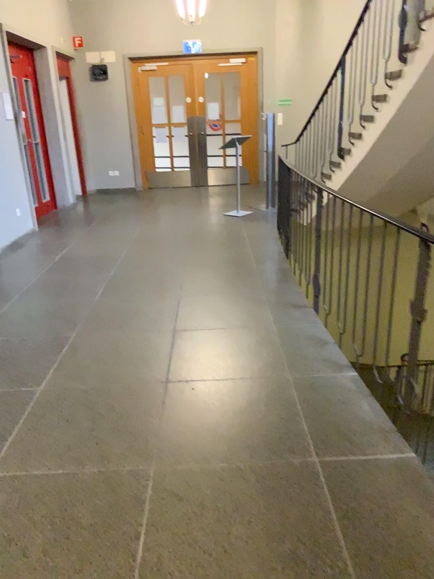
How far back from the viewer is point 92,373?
9.19 feet

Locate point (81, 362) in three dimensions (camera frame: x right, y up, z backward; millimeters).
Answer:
(-824, -481, -2936)

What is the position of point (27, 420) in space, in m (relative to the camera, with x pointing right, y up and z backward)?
(-0.93, -0.68, -2.37)

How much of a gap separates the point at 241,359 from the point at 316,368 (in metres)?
0.44

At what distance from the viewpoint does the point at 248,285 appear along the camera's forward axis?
414cm

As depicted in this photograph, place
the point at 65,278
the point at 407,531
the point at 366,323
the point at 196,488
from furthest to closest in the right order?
the point at 65,278, the point at 366,323, the point at 196,488, the point at 407,531

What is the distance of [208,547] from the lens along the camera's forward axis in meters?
1.64

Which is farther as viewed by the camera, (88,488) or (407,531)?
(88,488)

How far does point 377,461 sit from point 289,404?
0.53 metres

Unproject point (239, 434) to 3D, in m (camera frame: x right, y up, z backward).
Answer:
(0.11, -0.70, -2.21)

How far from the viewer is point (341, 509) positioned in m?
1.77

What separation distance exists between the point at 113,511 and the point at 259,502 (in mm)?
553

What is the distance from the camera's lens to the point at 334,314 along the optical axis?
3.13 meters

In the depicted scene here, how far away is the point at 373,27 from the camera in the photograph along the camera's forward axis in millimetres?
4184

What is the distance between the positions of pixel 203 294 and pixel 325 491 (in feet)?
7.51

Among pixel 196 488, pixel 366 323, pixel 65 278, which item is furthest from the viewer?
pixel 65 278

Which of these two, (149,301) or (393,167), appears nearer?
(149,301)

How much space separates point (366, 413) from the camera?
232 cm

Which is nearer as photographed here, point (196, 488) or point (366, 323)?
point (196, 488)

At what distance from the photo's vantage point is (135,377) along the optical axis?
8.98ft

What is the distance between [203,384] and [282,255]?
2.55 meters

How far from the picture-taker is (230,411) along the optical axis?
2.39 metres

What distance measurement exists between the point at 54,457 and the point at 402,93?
3.44m
